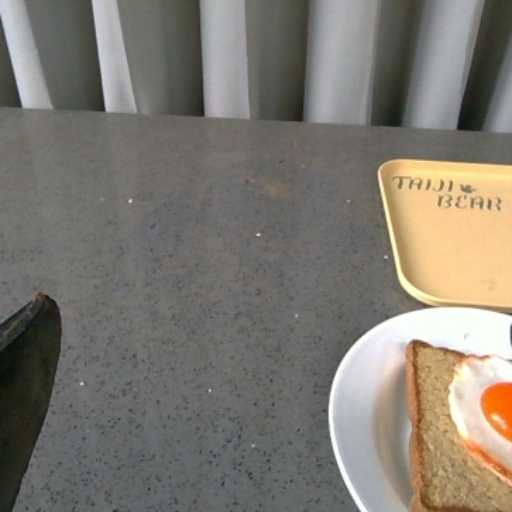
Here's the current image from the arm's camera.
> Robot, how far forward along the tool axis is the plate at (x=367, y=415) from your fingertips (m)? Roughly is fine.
0.14 m
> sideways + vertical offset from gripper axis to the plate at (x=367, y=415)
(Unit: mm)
right 72 mm; down 210 mm
